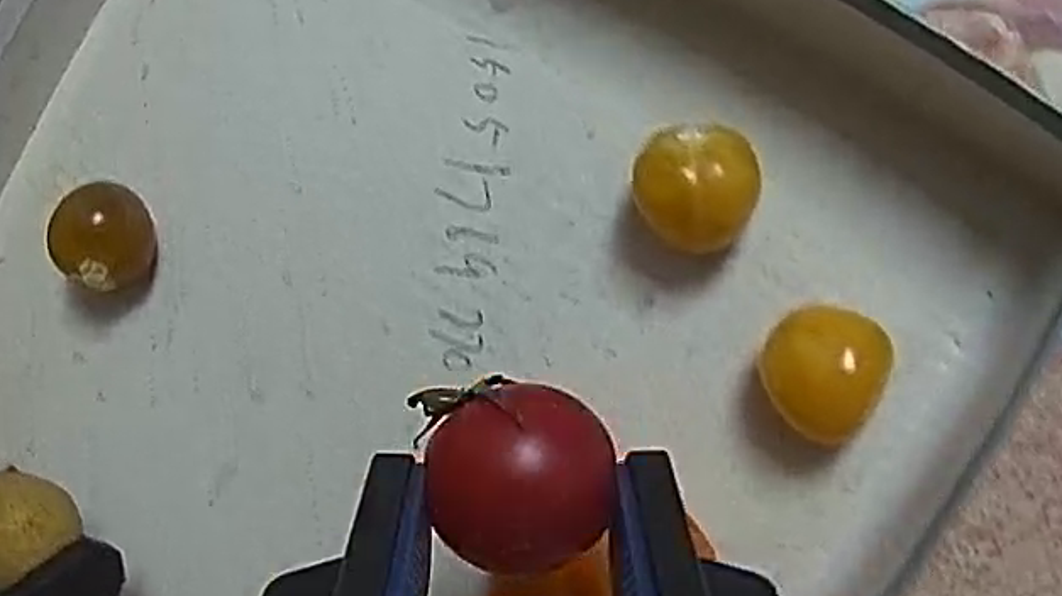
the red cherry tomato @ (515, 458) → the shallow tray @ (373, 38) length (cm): 12
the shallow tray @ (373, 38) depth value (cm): 21
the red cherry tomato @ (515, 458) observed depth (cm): 11
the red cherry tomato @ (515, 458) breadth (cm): 2
